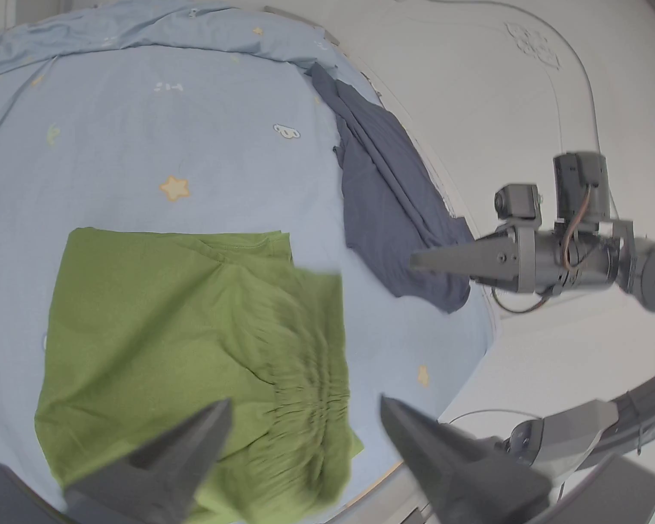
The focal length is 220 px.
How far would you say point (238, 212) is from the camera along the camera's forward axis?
0.846 ft

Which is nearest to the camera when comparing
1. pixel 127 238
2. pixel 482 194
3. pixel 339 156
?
pixel 127 238

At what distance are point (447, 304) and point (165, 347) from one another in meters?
0.467

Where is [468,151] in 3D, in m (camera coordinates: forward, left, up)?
(0.621, -0.451, 0.356)

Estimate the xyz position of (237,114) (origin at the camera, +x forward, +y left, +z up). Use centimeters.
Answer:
(32.8, 14.7, 25.8)

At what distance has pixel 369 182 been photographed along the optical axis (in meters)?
0.433

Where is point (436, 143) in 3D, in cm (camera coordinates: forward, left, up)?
(70.0, -37.9, 41.5)

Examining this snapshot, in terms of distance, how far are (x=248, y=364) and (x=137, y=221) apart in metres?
0.189

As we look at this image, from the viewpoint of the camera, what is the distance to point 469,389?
0.391m

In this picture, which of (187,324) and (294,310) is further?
(294,310)

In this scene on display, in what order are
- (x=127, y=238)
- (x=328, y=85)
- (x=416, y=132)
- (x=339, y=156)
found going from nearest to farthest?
(x=127, y=238) → (x=339, y=156) → (x=328, y=85) → (x=416, y=132)

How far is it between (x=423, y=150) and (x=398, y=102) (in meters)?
0.249

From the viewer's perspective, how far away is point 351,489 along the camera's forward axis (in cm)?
18.9

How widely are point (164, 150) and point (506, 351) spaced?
936 mm

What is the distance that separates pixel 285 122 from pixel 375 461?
0.565 metres

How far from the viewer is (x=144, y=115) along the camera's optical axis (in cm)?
23.2

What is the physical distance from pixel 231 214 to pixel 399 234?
30.3 centimetres

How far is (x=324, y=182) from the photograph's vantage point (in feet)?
1.216

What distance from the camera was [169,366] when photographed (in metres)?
0.145

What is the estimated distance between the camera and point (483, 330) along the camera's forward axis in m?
0.506

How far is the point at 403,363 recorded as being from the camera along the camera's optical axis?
0.310 m

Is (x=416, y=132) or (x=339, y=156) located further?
(x=416, y=132)

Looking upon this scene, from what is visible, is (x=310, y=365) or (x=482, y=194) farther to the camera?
(x=482, y=194)
